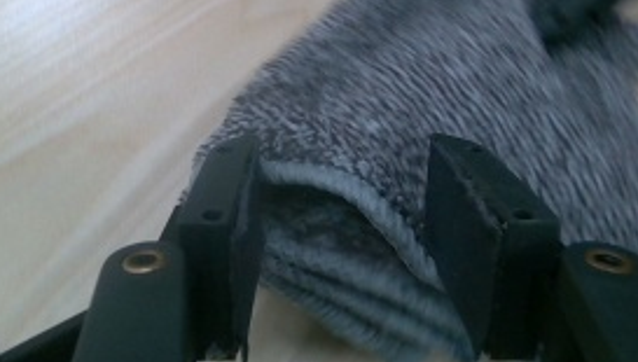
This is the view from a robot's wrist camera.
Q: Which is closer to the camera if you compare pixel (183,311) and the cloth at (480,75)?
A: Pixel (183,311).
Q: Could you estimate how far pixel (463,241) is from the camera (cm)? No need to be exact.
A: ~8 centimetres.
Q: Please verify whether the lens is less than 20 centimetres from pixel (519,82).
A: Yes.
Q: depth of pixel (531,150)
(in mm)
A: ~115 millimetres.
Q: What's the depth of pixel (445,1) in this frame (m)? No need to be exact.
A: ~0.16 metres.
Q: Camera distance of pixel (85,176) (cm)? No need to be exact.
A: ~14 centimetres.
